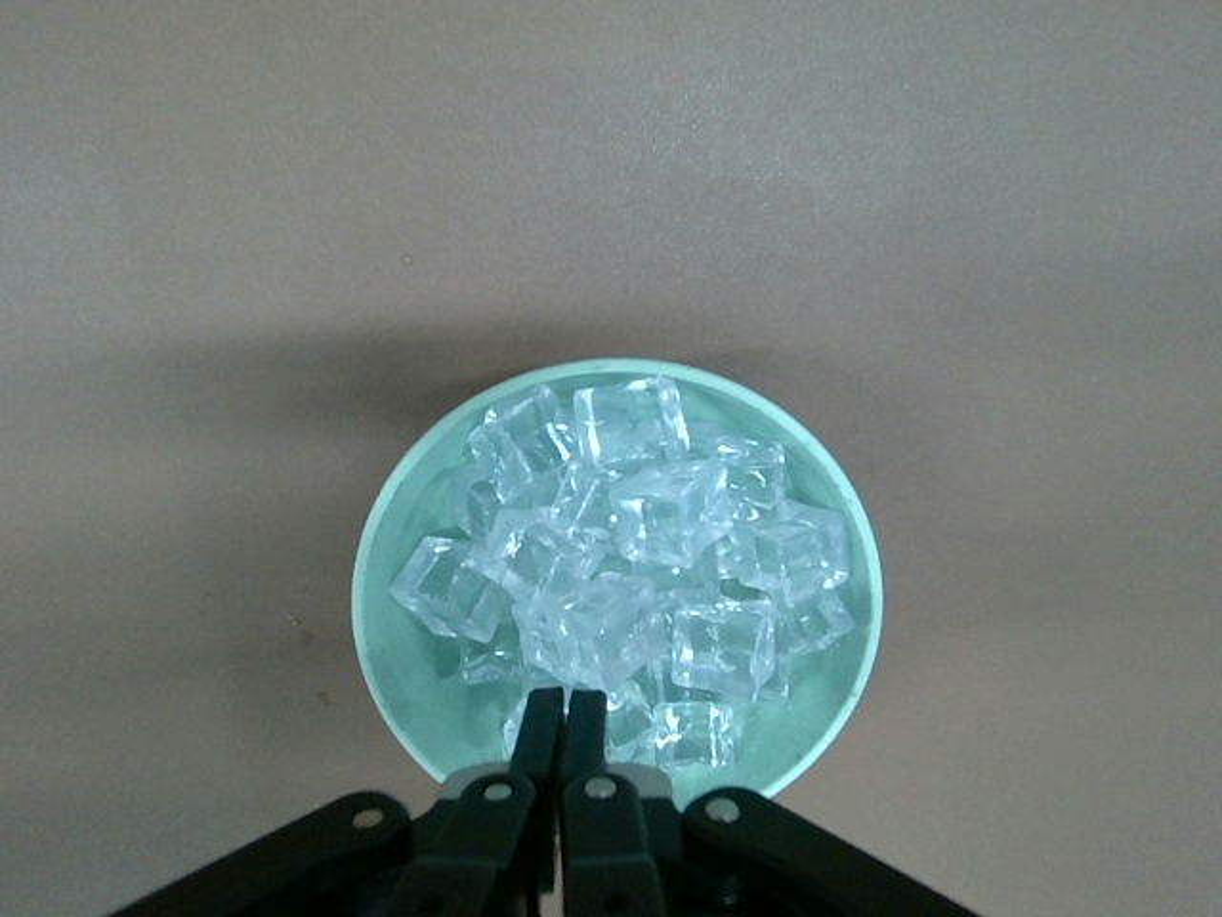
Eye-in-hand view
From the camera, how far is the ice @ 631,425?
Approx. 18.2 cm
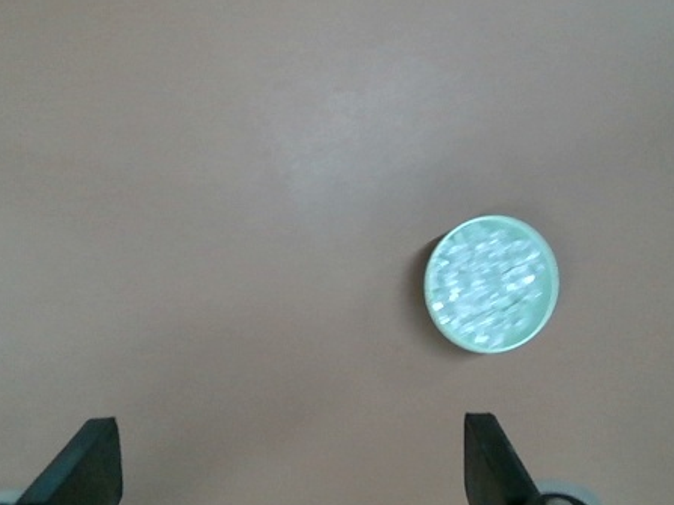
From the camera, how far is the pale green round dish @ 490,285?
Approx. 58.8 cm
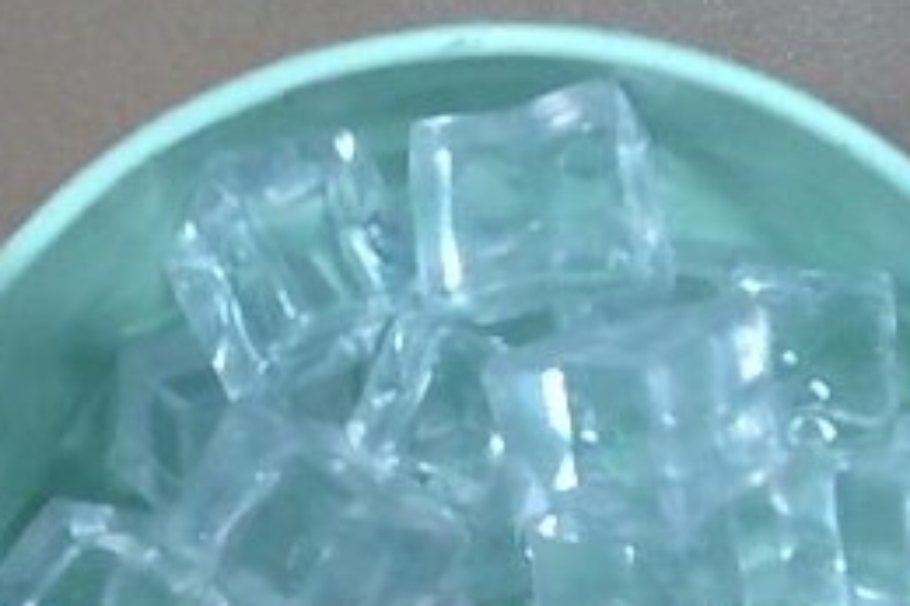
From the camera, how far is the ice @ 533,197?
Approx. 14.6 cm
